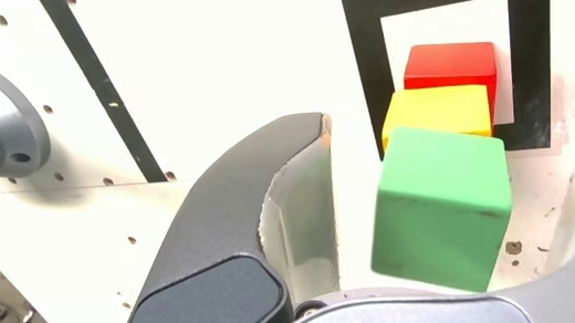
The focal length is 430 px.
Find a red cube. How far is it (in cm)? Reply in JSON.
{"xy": [459, 63], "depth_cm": 19.9}
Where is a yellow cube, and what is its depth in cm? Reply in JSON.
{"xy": [457, 110], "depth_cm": 17.4}
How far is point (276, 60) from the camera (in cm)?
25.2
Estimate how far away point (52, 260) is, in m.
0.450
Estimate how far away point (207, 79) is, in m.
0.271
